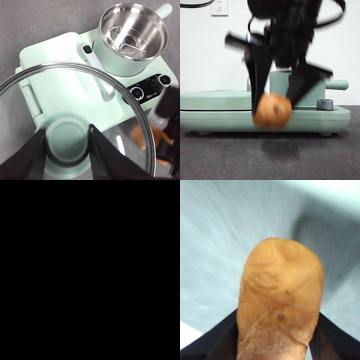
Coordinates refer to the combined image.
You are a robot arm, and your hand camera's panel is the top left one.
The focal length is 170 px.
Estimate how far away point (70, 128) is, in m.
0.11
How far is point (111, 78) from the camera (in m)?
0.18
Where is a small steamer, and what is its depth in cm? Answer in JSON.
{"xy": [132, 37], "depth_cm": 44.3}
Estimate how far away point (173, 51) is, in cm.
54.4
